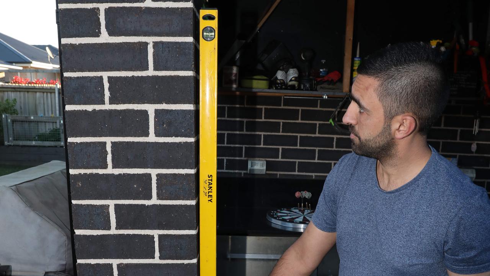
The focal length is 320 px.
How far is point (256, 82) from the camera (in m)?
2.17
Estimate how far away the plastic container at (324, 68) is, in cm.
236.7
